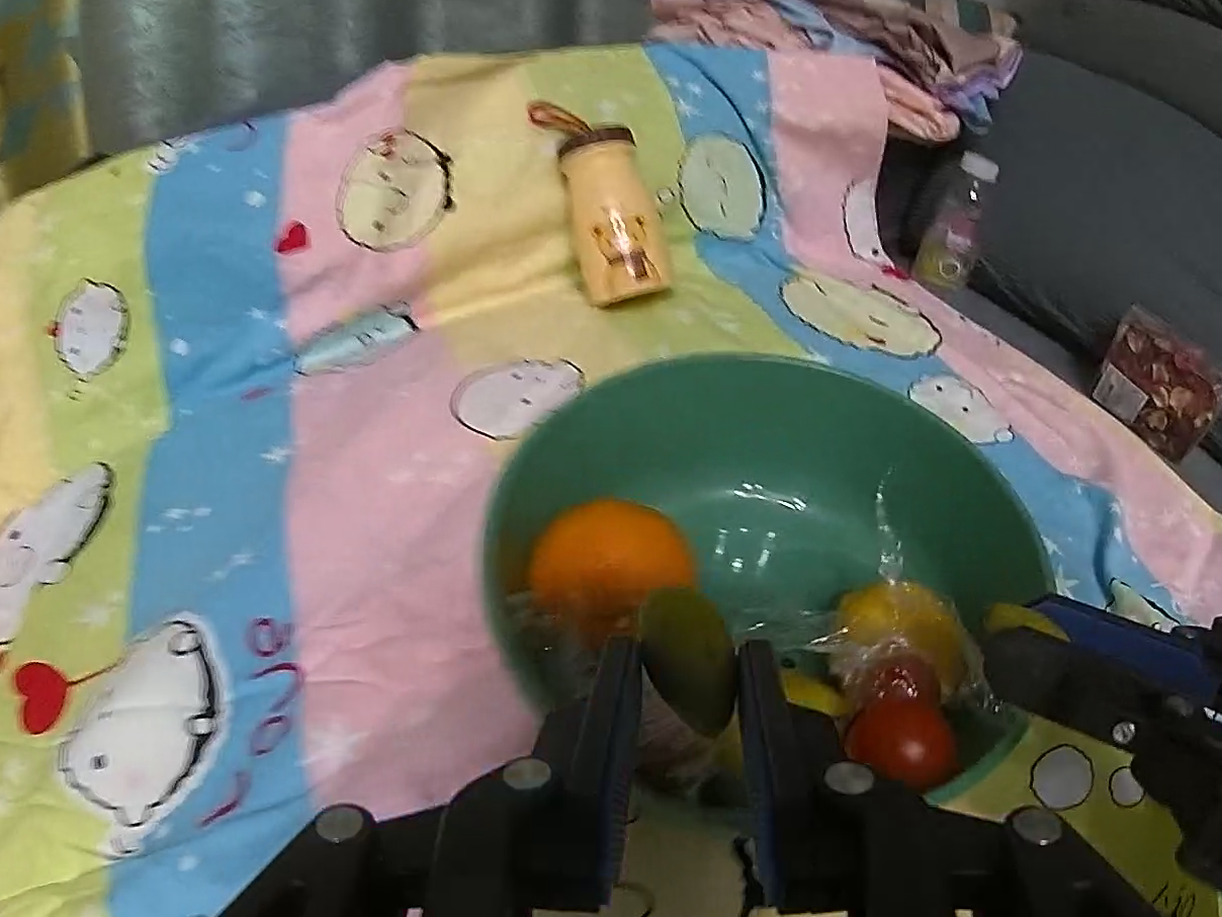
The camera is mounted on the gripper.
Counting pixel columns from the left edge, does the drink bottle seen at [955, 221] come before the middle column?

No

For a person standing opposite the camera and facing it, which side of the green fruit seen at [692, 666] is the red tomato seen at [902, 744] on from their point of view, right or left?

Left

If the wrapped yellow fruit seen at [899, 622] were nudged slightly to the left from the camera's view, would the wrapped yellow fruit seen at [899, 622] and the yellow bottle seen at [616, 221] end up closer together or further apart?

Closer together

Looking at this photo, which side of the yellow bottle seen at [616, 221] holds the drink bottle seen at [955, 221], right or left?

Right

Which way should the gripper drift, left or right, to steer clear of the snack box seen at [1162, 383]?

Left

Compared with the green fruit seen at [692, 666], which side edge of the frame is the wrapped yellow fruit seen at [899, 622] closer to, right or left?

Right

